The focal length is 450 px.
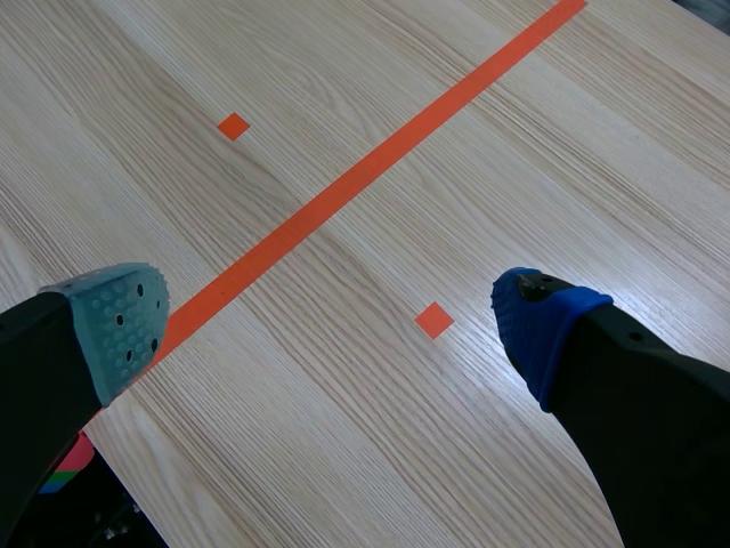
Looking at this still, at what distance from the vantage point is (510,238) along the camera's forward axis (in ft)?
1.084

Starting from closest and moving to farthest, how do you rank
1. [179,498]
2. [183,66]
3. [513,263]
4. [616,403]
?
1. [616,403]
2. [179,498]
3. [513,263]
4. [183,66]

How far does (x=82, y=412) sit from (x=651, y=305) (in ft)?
1.130

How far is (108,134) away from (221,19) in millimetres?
145

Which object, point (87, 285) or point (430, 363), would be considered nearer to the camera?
point (87, 285)

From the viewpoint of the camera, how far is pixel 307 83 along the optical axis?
0.373 meters

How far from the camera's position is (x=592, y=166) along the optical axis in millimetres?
355

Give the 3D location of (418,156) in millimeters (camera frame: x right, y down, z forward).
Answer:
(36, -90, 352)

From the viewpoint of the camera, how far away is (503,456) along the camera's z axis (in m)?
0.278

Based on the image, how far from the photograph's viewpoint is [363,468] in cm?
27.3

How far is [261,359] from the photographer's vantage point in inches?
11.55

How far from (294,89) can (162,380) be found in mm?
248

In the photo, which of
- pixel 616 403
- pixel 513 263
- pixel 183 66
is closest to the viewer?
pixel 616 403

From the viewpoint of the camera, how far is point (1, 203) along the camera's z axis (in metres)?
0.326

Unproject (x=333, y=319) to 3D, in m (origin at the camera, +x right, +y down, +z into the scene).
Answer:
(-0.026, 0.033, 0.305)

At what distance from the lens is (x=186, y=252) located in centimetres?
31.7

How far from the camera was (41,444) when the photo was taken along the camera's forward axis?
8.1 cm

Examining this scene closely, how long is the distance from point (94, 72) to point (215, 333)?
25.5 centimetres

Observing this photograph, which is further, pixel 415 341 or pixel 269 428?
pixel 415 341

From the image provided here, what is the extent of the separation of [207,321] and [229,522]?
0.407 ft

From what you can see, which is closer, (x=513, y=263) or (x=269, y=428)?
(x=269, y=428)

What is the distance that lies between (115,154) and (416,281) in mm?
252

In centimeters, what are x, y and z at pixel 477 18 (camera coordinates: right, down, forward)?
(9.7, -23.2, 40.6)
